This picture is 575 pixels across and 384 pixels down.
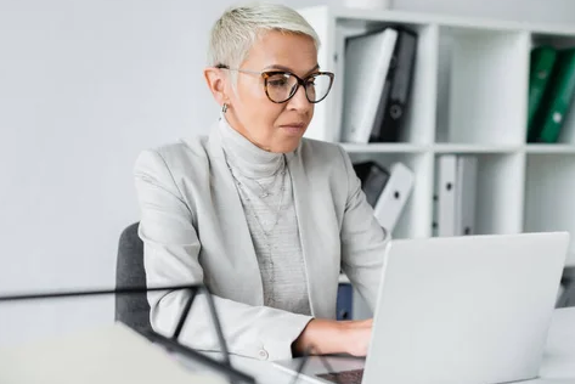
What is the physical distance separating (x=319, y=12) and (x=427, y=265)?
1578 mm

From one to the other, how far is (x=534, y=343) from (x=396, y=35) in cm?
156

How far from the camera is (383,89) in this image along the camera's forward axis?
2.66 m

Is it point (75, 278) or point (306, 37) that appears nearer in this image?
point (306, 37)

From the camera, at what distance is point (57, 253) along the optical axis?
2539 millimetres

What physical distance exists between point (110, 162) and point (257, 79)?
974mm

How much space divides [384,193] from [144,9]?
3.03 ft

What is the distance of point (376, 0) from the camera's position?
2.68 meters

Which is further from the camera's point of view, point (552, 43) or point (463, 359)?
point (552, 43)

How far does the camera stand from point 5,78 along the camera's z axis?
2.43 m

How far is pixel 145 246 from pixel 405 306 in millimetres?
697

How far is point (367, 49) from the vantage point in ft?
8.88

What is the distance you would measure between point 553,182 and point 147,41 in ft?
5.18

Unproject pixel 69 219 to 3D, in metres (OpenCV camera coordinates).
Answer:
(-0.63, 0.08, 2.54)

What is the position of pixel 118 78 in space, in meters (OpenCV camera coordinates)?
(-0.50, -0.34, 2.59)

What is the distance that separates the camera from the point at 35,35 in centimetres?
246

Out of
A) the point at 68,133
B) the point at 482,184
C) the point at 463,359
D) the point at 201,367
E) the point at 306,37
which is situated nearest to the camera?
the point at 201,367

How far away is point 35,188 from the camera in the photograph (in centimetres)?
249

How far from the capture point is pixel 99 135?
257cm

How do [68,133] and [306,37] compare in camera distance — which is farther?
[68,133]

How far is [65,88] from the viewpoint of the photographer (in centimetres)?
251

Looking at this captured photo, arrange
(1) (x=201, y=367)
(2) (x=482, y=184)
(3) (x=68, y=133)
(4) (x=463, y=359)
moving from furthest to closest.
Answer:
1. (2) (x=482, y=184)
2. (3) (x=68, y=133)
3. (4) (x=463, y=359)
4. (1) (x=201, y=367)

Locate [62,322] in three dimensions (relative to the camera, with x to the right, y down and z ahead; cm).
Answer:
(-66, 38, 257)
